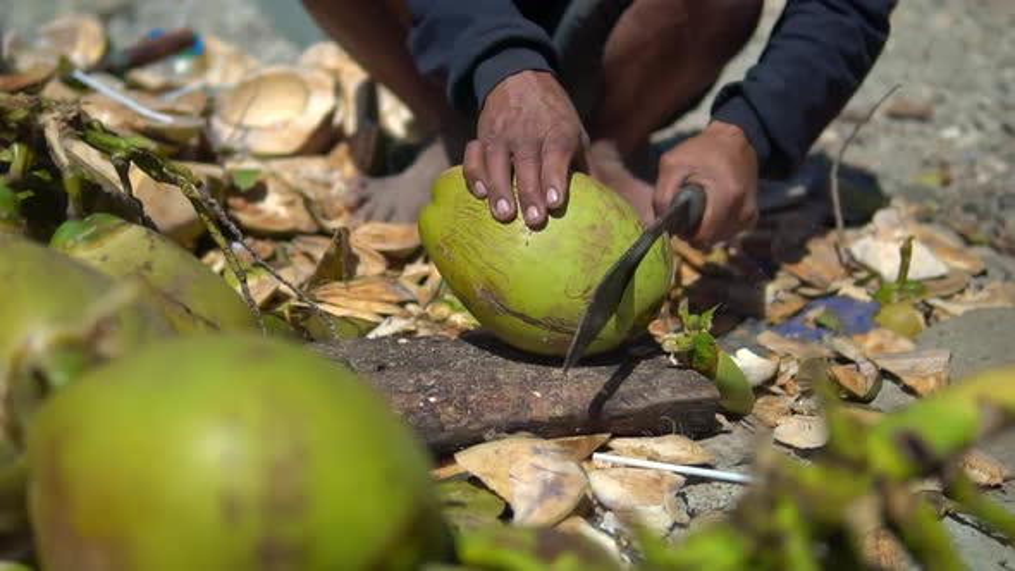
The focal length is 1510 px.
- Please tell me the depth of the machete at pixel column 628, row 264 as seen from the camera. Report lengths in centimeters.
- 131.0 cm
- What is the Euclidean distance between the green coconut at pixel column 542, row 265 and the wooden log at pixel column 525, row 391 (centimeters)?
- 11.6 cm
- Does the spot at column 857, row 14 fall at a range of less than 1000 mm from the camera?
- no
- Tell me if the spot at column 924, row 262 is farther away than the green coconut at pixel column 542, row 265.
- yes
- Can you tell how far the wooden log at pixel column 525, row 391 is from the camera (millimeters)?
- 1373 mm
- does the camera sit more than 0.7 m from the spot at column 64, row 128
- yes
